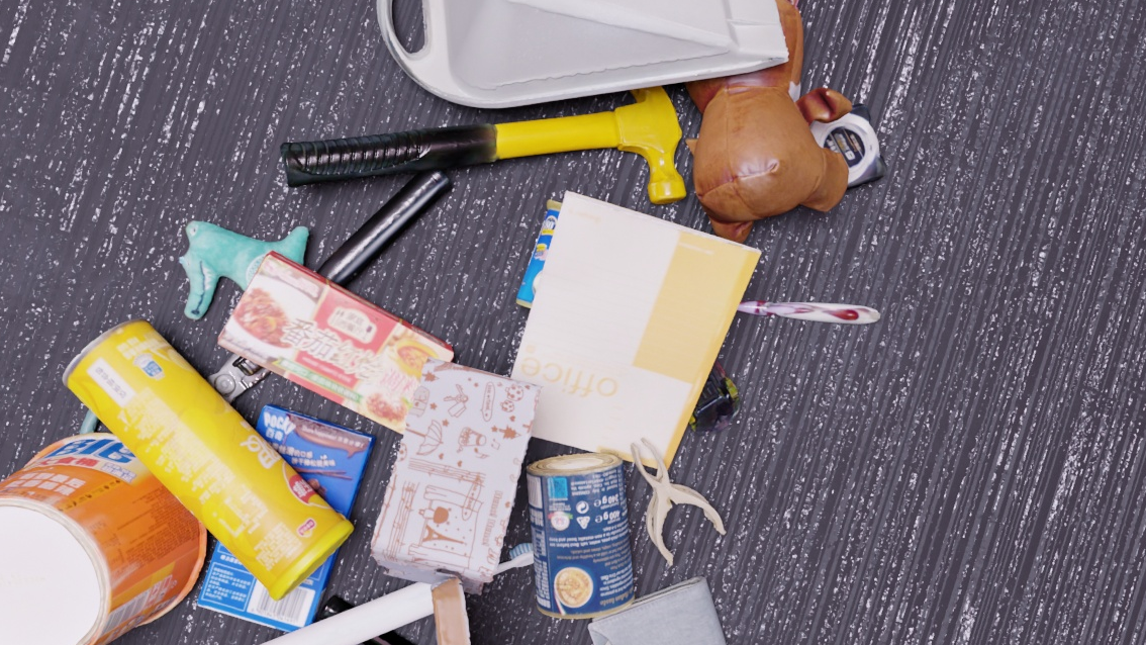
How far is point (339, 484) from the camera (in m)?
0.690
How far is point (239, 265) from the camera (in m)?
0.682
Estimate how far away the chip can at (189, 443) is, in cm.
65.1
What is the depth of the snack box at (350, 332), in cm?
68.8
